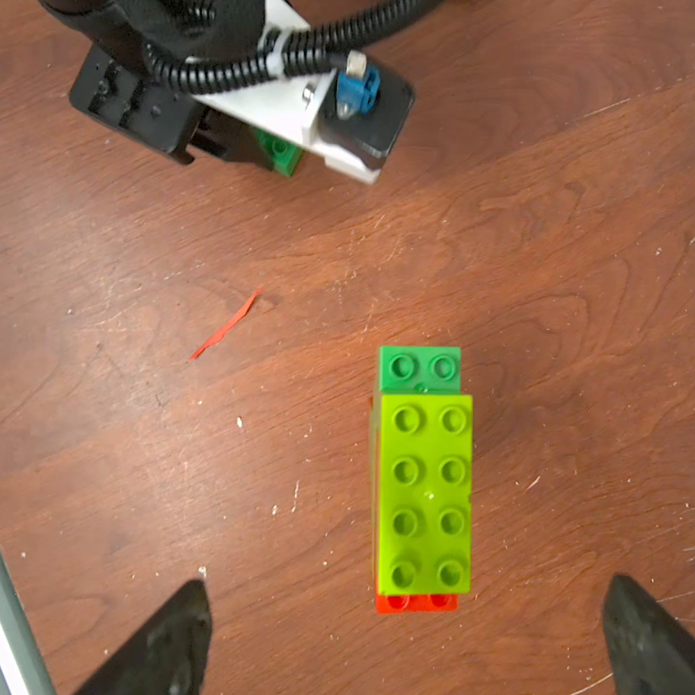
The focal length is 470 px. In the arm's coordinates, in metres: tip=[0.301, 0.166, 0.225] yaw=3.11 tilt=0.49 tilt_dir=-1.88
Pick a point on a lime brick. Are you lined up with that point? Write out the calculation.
Lime brick: at (421, 514)
Where the gripper would land: (385, 502)
Error right in the picture ≈ 0.013 m
Error up in the picture ≈ -0.005 m
Picture right, in the arm's axes = (cos(yaw), sin(yaw)) = (cos(3.11), sin(3.11)) = (-1.000, 0.032)
Picture up, in the arm's axes = (-sin(yaw), cos(yaw)) = (-0.032, -1.000)
Move = error right * picture right + error up * picture up = 0.013 * (-1.000, 0.032) + (-0.005) * (-0.032, -1.000) = (-0.013, 0.005) m
Goal = tip + move = (0.301, 0.166) + (-0.013, 0.005) = (0.288, 0.171) m
Length of the move = sqrt((-0.013)^2 + 0.005^2) = 0.014 m
Lined up (within 0.02 m)? 0.014 < 0.02, so yes
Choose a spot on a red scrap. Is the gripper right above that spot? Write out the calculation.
Red scrap: at (241, 314)
Where the gripper would land: (385, 502)
Error right in the picture ≈ -0.079 m
Error up in the picture ≈ 0.066 m
Picture right, in the arm's axes = (cos(yaw), sin(yaw)) = (cos(3.11), sin(3.11)) = (-1.000, 0.032)
Picture up, in the arm's axes = (-sin(yaw), cos(yaw)) = (-0.032, -1.000)
Move = error right * picture right + error up * picture up = -0.079 * (-1.000, 0.032) + 0.066 * (-0.032, -1.000) = (0.077, -0.069) m
Goal = tip + move = (0.301, 0.166) + (0.077, -0.069) = (0.378, 0.097) m
Length of the move = sqrt(0.077^2 + (-0.069)^2) = 0.103 m
Lined up (within 0.02 m)? 0.103 >= 0.02, so no
